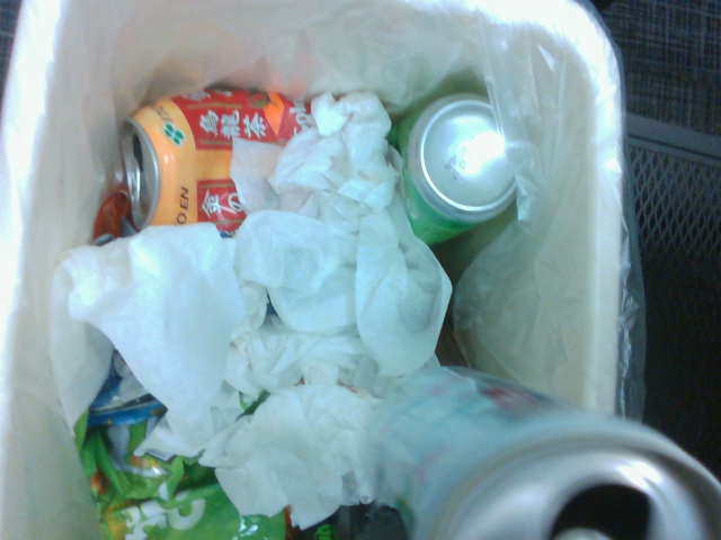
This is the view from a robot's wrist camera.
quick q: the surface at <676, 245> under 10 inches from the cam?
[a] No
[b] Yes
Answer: a
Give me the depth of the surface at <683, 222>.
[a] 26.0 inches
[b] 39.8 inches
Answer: a
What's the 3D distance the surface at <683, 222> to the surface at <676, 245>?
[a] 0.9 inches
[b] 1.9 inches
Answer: a
